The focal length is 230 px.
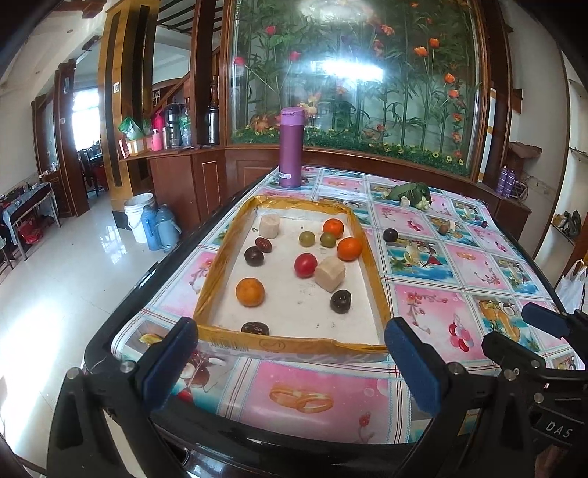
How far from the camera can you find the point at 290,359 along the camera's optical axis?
19.1cm

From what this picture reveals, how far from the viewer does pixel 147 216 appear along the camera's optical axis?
143.5 centimetres

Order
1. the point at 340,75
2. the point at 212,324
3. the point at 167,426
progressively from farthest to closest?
the point at 340,75 → the point at 212,324 → the point at 167,426

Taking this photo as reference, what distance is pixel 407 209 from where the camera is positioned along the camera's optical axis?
51.9 cm

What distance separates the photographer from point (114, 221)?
187.0 centimetres

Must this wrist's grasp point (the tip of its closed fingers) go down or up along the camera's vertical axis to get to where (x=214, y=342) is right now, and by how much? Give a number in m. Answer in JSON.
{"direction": "down", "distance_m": 0.044}

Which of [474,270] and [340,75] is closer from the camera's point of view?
[474,270]

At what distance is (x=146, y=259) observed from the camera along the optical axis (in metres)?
1.51

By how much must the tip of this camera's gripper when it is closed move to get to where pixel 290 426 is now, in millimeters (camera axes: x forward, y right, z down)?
(10, 0, 102)

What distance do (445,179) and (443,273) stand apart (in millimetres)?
1285

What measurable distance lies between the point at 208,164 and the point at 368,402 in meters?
1.58

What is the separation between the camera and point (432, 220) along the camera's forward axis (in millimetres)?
483

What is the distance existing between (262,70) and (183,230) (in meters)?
1.33

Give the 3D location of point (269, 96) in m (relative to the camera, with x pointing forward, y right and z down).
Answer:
(1.224, -0.137, -1.029)

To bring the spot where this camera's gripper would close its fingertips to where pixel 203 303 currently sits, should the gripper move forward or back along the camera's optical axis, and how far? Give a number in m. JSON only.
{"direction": "forward", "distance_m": 0.068}

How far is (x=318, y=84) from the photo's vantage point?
1.12 metres

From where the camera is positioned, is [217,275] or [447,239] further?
[447,239]

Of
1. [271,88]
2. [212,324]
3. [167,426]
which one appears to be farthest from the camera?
[271,88]

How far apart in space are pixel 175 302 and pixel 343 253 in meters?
0.23

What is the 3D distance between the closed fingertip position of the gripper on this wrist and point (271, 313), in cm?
11.8

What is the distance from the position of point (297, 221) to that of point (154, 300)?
277 mm

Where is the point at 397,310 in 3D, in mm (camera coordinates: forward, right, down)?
(250, 131, 71)

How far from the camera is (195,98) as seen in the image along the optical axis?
120.2cm

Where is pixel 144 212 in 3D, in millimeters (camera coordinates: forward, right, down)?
(1439, -1110, -312)

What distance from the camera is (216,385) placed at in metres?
0.17

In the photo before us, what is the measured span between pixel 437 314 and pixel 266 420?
0.783 ft

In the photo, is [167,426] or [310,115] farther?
[310,115]
